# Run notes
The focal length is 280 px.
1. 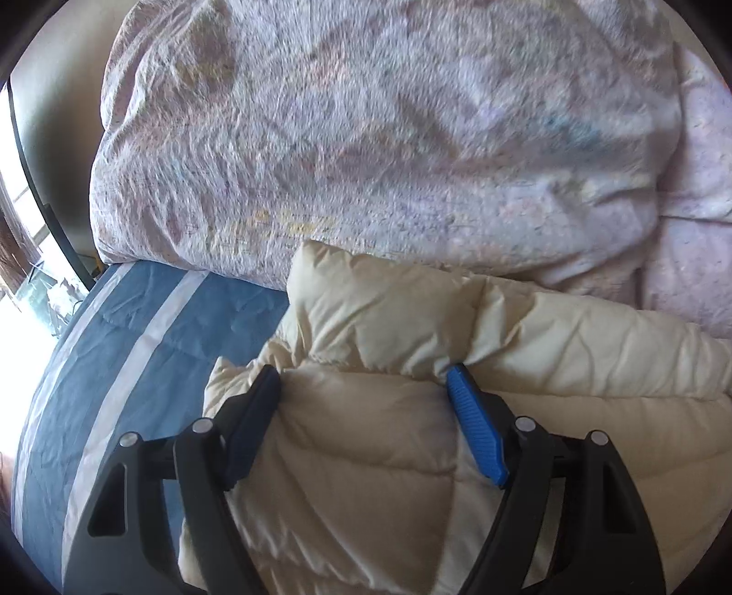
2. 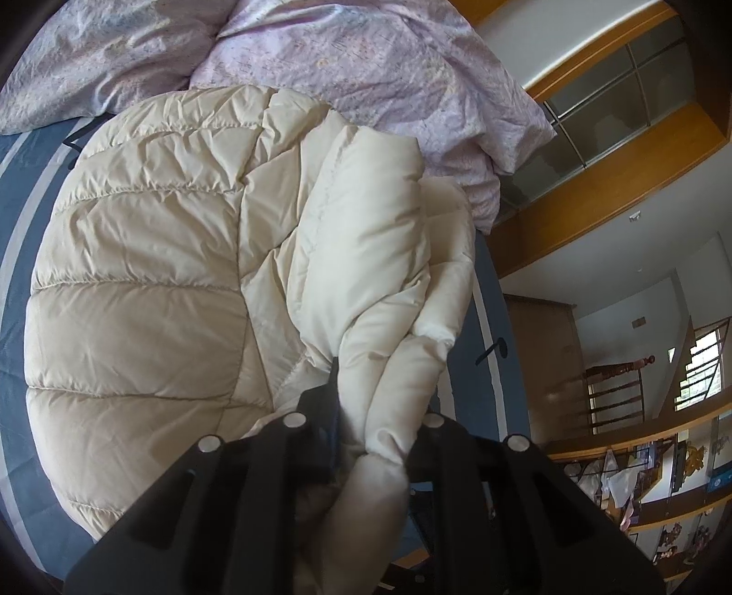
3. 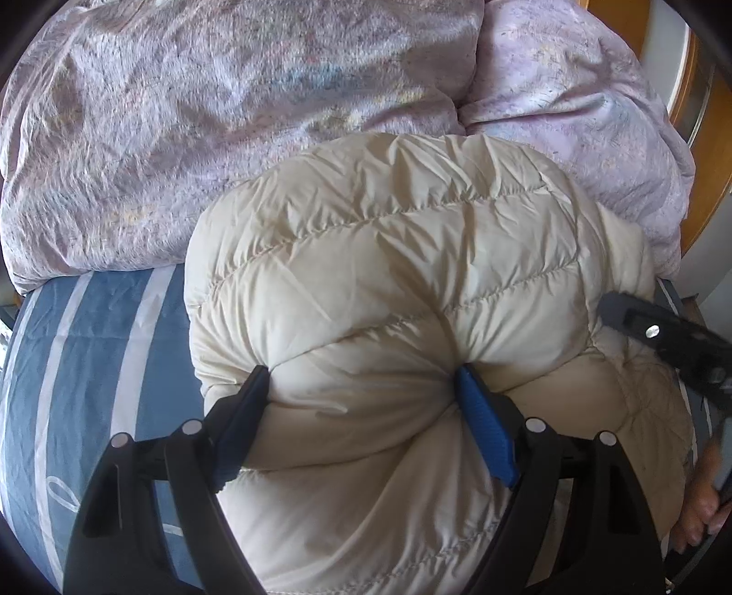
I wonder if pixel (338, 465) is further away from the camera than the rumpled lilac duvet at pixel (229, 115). no
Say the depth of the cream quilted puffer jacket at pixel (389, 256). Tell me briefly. The cream quilted puffer jacket at pixel (389, 256) sits about 101 mm away.
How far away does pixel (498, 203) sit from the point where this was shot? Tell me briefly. 114 mm or so.
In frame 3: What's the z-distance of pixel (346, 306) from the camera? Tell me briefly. 94 mm from the camera.
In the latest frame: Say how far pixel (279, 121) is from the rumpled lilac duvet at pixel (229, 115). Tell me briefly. My estimate is 41 mm.
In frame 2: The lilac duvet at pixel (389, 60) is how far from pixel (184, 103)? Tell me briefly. approx 228 mm
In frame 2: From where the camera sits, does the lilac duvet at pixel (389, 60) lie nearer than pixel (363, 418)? no
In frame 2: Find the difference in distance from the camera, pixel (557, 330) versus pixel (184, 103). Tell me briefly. 2665 mm farther.
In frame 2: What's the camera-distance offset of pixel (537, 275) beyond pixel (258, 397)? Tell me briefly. Pixel (537, 275) is farther by 1536 mm.
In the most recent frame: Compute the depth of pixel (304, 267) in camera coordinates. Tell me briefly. The depth is 99 mm.
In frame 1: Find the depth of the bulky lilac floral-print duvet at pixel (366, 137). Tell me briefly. Estimated at 148 mm.
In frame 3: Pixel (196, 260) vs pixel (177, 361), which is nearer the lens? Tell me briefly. Pixel (196, 260) sits closer.
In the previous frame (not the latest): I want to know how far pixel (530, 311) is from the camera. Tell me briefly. It's roughly 2500 mm from the lens.
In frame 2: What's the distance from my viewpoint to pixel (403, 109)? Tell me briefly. It's about 298 mm away.
